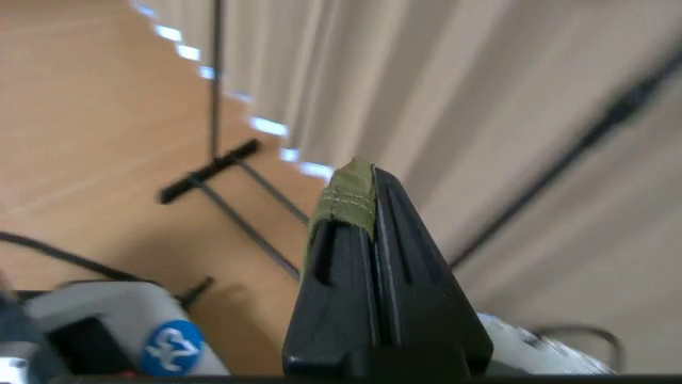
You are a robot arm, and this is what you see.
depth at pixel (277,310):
919mm
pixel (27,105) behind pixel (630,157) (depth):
507mm
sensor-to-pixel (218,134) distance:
1236mm
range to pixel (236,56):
1176mm
